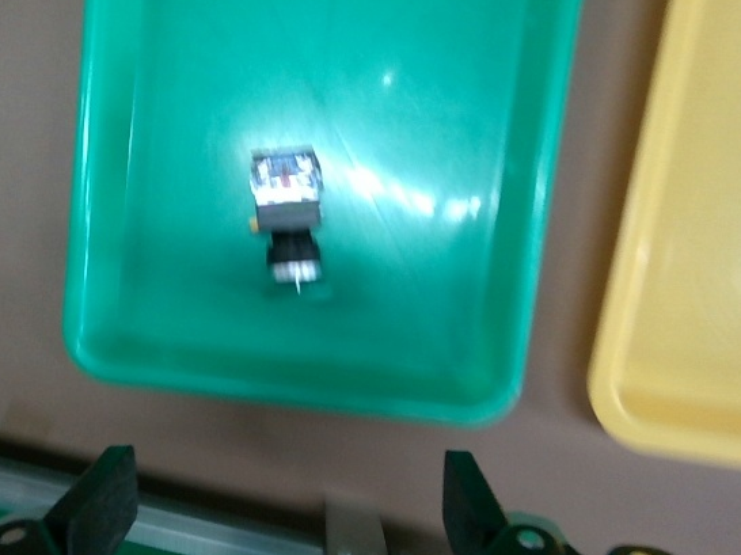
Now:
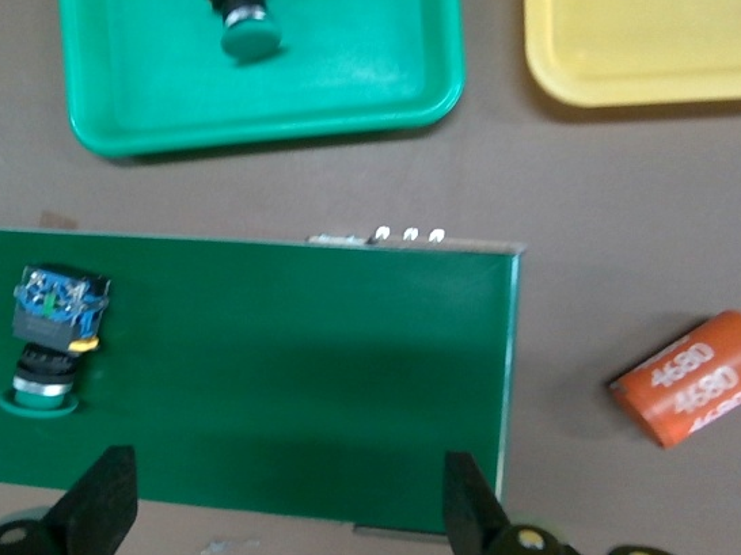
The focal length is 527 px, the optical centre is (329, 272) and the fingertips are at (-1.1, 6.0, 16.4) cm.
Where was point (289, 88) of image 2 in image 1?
[326, 349]
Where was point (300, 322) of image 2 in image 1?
out of view
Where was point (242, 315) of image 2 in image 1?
out of view
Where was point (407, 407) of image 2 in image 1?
out of view
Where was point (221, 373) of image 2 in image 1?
out of view
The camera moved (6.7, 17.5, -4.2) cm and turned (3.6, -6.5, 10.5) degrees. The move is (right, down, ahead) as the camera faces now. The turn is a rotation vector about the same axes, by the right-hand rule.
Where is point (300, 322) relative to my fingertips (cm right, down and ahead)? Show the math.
In image 1: out of view, so can't triangulate
Estimated depth ≈ 28.0 cm
Right of the camera = (x - centre x) · depth / focal length = (300 - 329) · 28.0 / 527 = -1.5 cm
Down from the camera = (y - centre y) · depth / focal length = (322 - 272) · 28.0 / 527 = 2.7 cm
From the fingertips = (right, down, depth) - fingertips = (-1.5, 2.7, 28.0) - (-1.1, 6.0, 16.4) = (-0.4, -3.3, 11.6) cm
Between the fingers? no
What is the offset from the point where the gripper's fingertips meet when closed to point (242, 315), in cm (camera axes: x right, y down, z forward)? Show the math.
In image 1: out of view, so can't triangulate
Estimated depth ≈ 28.4 cm
Right of the camera = (x - centre x) · depth / focal length = (242 - 329) · 28.4 / 527 = -4.7 cm
Down from the camera = (y - centre y) · depth / focal length = (315 - 272) · 28.4 / 527 = 2.3 cm
From the fingertips = (right, down, depth) - fingertips = (-4.7, 2.3, 28.4) - (-1.1, 6.0, 16.4) = (-3.6, -3.7, 12.0) cm
Between the fingers? no
